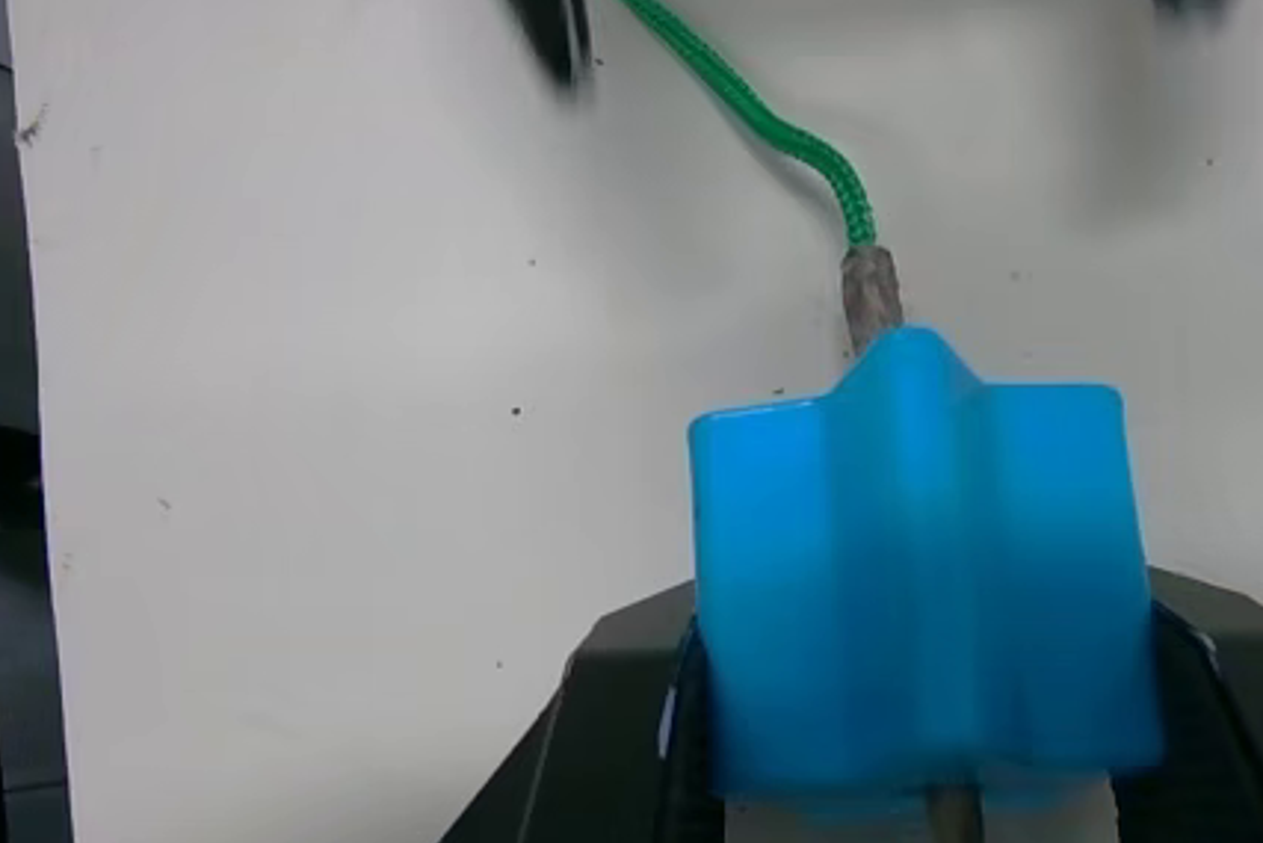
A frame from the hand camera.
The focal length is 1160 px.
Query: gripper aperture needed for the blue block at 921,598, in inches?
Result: Roughly 1.2 inches.
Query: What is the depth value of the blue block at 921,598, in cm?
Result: The camera is 7.3 centimeters from the blue block at 921,598.
